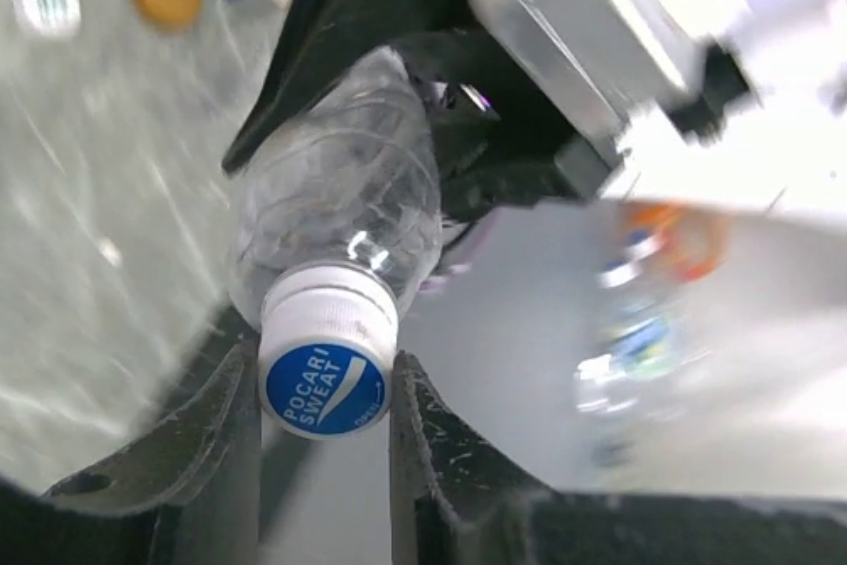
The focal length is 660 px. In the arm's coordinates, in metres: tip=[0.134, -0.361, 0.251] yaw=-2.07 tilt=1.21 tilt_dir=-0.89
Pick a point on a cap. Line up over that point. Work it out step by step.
Cap: pixel (328, 321)
Spot straight below the gripper: (1, 369)
Error right in the image ≈ -0.015 m, after correcting for the viewing angle (in raw pixels, the point is right of the landing spot)
Error up in the image ≈ 0.007 m
Image right, in the arm's axes = (cos(yaw), sin(yaw)) = (cos(-2.07), sin(-2.07)) = (-0.479, -0.878)
Image up, in the arm's axes = (-sin(yaw), cos(yaw)) = (0.878, -0.479)
Move = error right * image right + error up * image up = -0.015 * (-0.479, -0.878) + 0.007 * (0.878, -0.479) = (0.013, 0.010) m
New position = tip + move = (0.134, -0.361) + (0.013, 0.010) = (0.147, -0.351) m
Distance to move = sqrt(0.013^2 + 0.010^2) = 0.016 m
Lined up before moving (within 0.02 m)? 0.016 < 0.02, so yes
